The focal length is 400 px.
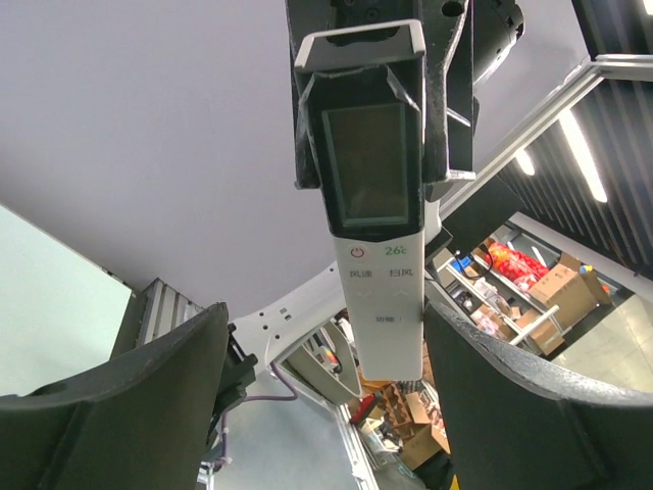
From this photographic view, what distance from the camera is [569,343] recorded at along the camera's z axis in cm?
407.2

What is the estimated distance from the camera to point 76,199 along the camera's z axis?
0.64m

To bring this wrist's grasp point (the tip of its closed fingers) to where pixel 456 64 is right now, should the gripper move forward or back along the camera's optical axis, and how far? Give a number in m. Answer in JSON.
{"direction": "forward", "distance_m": 0.020}

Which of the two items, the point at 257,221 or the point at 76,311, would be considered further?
the point at 257,221

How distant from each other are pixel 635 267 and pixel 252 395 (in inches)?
181.70

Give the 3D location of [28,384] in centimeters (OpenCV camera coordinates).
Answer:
(-30.6, 13.8, 39.9)

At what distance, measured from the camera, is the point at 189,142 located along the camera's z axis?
652 millimetres

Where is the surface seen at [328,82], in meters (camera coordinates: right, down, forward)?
(0.000, -0.037, 0.088)

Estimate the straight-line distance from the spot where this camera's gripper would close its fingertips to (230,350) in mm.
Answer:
344

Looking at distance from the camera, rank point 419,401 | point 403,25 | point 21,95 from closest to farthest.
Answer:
point 403,25, point 21,95, point 419,401

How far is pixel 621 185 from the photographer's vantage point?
3268 mm

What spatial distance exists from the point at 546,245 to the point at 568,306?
0.79 m

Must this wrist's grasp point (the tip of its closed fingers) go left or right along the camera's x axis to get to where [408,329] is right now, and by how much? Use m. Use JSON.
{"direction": "right", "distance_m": 0.033}

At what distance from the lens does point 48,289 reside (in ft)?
1.67

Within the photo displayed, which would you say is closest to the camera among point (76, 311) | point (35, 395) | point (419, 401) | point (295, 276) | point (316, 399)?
point (35, 395)

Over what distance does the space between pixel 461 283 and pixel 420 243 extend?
449.2 cm

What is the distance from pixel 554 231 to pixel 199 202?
473.4 centimetres

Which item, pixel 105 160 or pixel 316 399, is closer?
pixel 105 160

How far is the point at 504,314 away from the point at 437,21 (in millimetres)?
4483

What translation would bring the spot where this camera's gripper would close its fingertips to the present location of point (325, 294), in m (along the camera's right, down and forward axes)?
(-0.003, 0.040, 0.350)

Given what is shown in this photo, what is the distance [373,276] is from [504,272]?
180.96 inches

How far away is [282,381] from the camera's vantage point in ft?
2.62

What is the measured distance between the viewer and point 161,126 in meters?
0.63

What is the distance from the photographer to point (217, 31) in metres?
0.59

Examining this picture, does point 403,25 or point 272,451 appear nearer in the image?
point 403,25

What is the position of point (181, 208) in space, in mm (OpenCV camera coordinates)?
(-261, -69, 696)

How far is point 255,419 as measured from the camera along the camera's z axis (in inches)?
26.28
